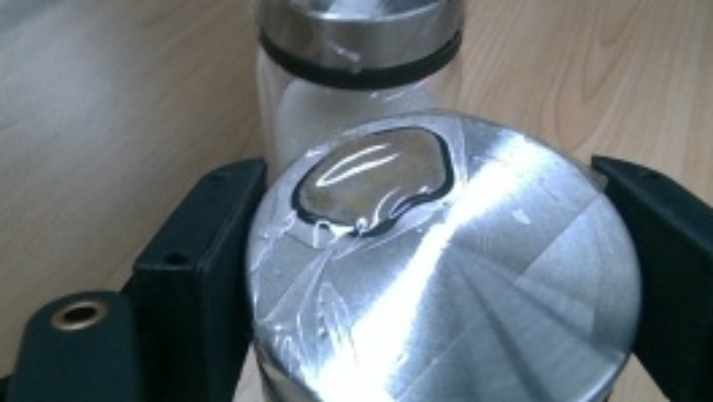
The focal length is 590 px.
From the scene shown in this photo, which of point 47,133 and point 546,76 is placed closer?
point 47,133

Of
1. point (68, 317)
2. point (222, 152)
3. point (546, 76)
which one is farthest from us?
point (546, 76)

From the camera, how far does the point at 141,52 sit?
1.406ft

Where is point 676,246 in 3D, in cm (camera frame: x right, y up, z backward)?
(4.4, -0.6, -8.1)

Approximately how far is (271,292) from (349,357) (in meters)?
0.014

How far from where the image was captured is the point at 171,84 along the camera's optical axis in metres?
0.404

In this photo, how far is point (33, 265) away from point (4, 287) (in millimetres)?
16

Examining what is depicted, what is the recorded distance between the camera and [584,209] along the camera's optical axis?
88 mm

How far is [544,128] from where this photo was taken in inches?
15.03

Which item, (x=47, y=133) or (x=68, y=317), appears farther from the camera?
(x=47, y=133)

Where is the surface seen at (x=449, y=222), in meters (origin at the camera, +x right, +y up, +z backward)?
(0.014, -0.003, -0.086)

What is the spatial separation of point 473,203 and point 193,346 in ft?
0.145

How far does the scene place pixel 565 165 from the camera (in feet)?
0.303

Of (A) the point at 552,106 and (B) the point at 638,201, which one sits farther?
(A) the point at 552,106

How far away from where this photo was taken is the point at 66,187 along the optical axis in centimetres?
34.2

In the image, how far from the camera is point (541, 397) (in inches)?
2.86

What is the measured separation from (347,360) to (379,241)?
0.018 meters

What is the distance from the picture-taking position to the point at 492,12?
0.471 meters

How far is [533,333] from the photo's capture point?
7.7 cm

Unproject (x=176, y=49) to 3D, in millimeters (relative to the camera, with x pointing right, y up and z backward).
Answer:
(-133, 113, -431)

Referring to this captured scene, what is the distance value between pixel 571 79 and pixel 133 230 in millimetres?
308

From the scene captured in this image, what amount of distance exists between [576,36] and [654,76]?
0.067 metres

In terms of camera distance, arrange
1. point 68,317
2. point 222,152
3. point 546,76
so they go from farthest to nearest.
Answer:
1. point 546,76
2. point 222,152
3. point 68,317
